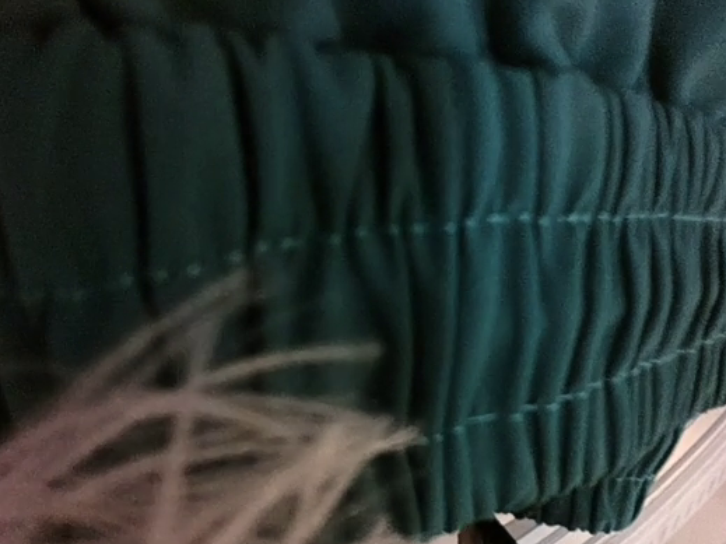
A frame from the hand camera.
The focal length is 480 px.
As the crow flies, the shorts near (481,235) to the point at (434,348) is 2.2 cm.
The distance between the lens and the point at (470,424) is 9.1 cm.
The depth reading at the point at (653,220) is 10.3 cm.
